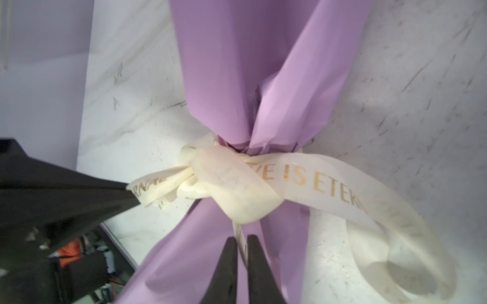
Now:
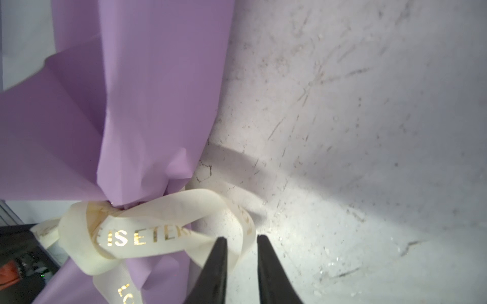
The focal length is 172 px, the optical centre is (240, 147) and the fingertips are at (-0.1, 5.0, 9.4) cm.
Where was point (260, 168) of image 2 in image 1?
[388, 127]
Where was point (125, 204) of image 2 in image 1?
[268, 145]
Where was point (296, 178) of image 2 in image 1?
[451, 135]
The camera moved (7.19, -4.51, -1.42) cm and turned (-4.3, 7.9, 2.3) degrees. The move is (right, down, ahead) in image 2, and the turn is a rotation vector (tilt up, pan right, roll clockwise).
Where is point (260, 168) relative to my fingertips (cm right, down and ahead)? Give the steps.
In image 1: (388, 127)
Lens distortion: small
Without the rotation = (388, 127) rotated by (4.3, -7.9, -2.3) degrees = (351, 111)
Disparity in x = 351 - 260 = 91 px
Pixels from centre = 351 - 240 = 111 px
Depth = (focal length * move right - pixels from centre * move ahead) / disparity = (172 * 7.19 - 111 * (-1.42)) / 91 = (1236.68 - (-157.62)) / 91 = 1394.3 / 91 = 15.3 cm
Right of the camera = (x - centre x) * depth / focal length = (260 - 240) * 15.3 / 172 = 1.8 cm
Down from the camera = (y - centre y) * depth / focal length = (168 - 147) * 15.3 / 172 = 1.9 cm
From the fingertips = (right, down, depth) - fingertips = (1.8, 1.9, 15.3) - (-0.1, 5.0, 9.4) = (1.9, -3.1, 5.9) cm
Between the fingers? no
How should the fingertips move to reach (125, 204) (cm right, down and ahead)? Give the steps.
In image 1: (268, 145)
Lens distortion: small
Without the rotation = (268, 145) rotated by (4.3, -7.9, -2.3) degrees = (244, 132)
Disparity in x = 244 - 125 = 119 px
Pixels from centre = 244 - 240 = 4 px
Depth = (focal length * move right - pixels from centre * move ahead) / disparity = (172 * 7.19 - 4 * (-1.42)) / 119 = (1236.68 - (-5.68)) / 119 = 1242.36 / 119 = 10.4 cm
Right of the camera: about -7.0 cm
Down from the camera: about 3.3 cm
From the fingertips = (right, down, depth) - fingertips = (-7.0, 3.3, 10.4) - (-0.1, 5.0, 9.4) = (-6.9, -1.7, 1.0) cm
Between the fingers? no
